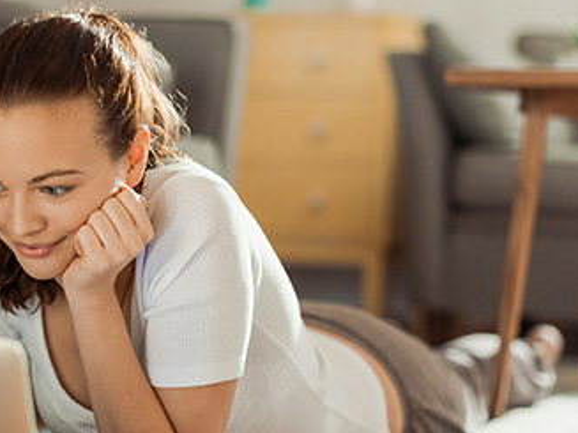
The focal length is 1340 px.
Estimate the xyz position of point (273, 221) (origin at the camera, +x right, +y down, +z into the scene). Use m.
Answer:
(-0.05, 0.02, 4.14)

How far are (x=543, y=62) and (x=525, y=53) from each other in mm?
87

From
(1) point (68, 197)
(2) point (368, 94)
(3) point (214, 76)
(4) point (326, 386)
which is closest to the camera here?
(1) point (68, 197)

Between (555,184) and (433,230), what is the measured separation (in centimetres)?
31

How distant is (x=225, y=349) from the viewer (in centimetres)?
124

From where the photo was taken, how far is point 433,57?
3.19 m

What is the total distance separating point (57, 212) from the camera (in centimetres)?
117

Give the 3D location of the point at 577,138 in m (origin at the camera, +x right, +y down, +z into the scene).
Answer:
(0.77, -0.21, 3.64)

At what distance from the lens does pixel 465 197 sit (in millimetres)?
3213

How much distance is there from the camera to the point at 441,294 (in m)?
3.27

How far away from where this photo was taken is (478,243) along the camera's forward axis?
10.6 ft

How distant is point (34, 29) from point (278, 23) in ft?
9.77

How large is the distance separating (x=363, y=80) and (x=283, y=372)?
2707 millimetres

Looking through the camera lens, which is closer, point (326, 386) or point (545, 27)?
point (326, 386)

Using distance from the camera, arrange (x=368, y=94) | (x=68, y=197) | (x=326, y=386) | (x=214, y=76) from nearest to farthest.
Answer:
(x=68, y=197) < (x=326, y=386) < (x=214, y=76) < (x=368, y=94)

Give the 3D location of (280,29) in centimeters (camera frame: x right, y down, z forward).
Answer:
(-3, -58, 416)

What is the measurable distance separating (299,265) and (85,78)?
3.40 meters

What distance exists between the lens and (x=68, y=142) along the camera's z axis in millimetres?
1159

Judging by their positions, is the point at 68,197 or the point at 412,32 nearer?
the point at 68,197

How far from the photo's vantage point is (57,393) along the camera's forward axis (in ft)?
4.46

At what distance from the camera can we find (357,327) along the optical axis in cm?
177

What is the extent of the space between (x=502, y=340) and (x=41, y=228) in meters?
1.25

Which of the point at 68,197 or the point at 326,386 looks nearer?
the point at 68,197
